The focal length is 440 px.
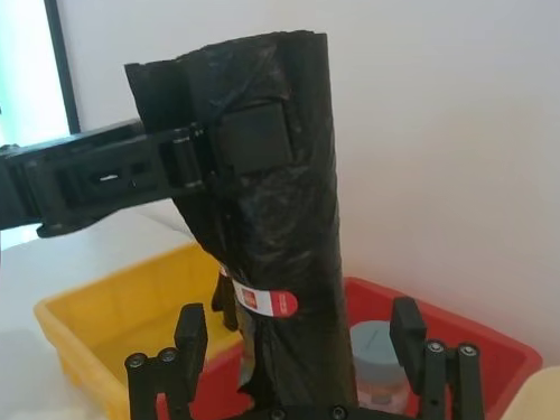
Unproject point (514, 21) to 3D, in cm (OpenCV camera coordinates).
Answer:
(16.1, -12.9, 30.4)

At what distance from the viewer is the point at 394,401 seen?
305mm

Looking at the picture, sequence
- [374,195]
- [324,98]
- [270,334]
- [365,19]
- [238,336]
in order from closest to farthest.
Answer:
[324,98] → [270,334] → [238,336] → [365,19] → [374,195]

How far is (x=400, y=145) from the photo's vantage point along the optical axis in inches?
15.63

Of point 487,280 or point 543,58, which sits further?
point 487,280

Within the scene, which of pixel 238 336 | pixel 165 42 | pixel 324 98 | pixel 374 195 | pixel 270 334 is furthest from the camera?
pixel 165 42

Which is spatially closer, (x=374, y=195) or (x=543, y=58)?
(x=543, y=58)

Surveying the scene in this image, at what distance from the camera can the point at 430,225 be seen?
39.8 cm

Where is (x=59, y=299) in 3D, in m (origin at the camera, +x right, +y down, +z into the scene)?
(-0.205, 0.084, 0.405)

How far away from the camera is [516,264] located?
0.352m

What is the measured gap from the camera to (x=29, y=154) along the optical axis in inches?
5.11

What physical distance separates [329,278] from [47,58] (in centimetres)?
109.5

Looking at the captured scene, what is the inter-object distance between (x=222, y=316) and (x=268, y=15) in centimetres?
32.8

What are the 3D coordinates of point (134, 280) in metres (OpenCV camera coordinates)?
(-0.153, 0.075, 0.461)

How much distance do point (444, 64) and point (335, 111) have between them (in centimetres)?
11.7

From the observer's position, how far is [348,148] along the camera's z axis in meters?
0.438

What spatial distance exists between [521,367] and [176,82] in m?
0.305

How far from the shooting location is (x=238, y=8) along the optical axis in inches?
19.70

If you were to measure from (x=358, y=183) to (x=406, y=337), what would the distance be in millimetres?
299

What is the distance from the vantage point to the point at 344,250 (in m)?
0.479

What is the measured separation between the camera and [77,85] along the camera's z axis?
2.850 ft

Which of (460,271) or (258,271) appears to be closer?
(258,271)

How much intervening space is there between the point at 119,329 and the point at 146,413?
1.176ft
